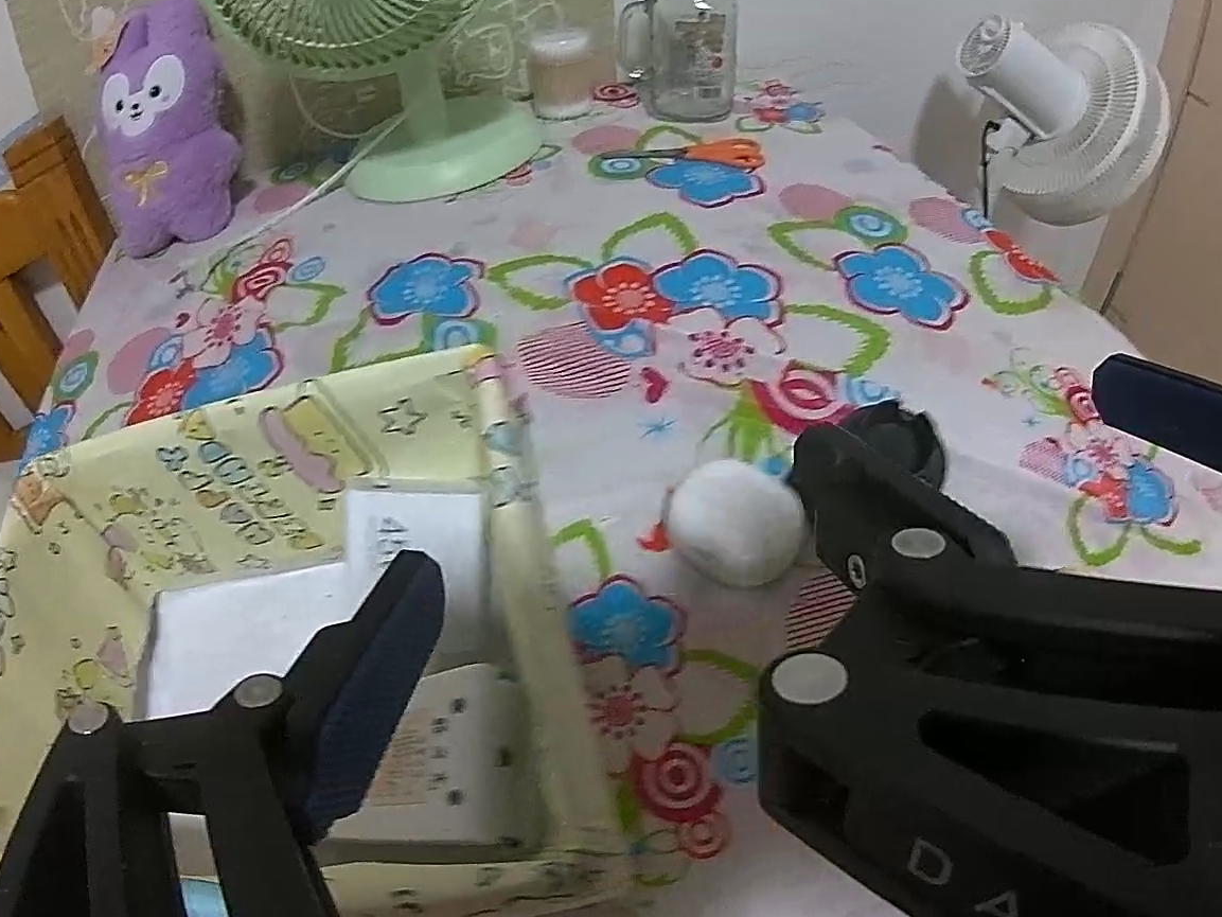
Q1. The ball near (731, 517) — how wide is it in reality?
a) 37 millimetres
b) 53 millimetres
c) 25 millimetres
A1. b) 53 millimetres

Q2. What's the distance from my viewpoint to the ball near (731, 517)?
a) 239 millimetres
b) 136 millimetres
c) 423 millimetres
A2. a) 239 millimetres

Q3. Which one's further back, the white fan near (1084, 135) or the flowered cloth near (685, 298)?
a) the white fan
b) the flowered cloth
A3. a) the white fan

